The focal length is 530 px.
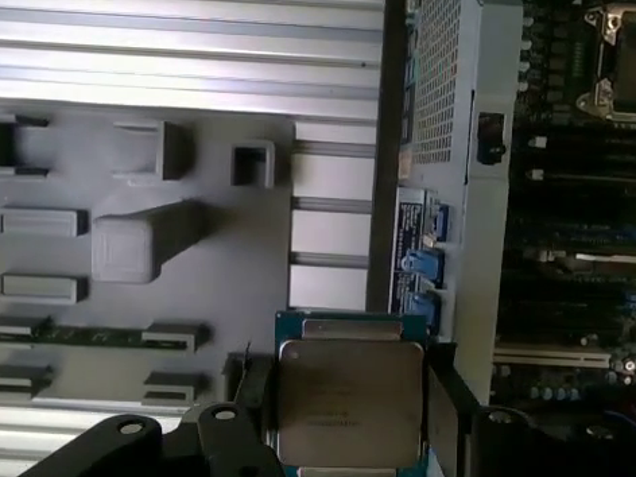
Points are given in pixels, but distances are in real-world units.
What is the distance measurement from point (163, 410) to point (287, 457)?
0.811 ft

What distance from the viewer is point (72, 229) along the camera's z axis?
0.358m

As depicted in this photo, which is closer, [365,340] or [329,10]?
[365,340]

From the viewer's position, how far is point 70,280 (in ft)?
1.190

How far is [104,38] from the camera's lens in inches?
14.09

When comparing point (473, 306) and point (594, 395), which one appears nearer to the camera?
point (473, 306)

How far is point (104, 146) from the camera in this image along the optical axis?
14.23 inches

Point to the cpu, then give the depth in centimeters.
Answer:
(348, 403), 15.9 centimeters

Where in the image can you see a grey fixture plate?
(131, 247)

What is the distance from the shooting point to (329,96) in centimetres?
36.5

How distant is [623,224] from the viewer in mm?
361

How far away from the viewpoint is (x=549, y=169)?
34.9cm

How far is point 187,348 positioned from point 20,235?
0.143 meters

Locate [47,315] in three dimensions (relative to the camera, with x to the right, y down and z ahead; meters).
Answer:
(-0.192, 0.055, 0.375)

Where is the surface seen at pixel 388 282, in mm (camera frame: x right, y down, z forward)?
(48, 29, 364)

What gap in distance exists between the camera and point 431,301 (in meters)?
0.236

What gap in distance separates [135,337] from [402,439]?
25.5 cm

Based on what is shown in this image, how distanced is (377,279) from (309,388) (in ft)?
0.694
